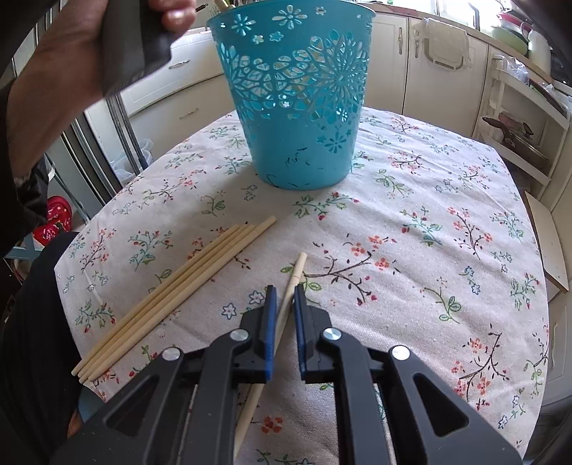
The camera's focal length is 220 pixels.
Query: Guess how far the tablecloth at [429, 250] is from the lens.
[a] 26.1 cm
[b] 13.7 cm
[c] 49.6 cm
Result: b
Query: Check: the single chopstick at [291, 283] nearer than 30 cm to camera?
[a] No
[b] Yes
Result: b
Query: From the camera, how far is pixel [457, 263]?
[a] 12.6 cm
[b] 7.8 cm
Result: a
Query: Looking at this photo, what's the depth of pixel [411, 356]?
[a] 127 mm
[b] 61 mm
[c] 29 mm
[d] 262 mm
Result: b
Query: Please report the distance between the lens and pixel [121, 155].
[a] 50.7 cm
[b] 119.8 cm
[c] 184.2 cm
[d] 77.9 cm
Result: d
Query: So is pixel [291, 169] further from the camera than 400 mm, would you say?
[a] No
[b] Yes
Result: a
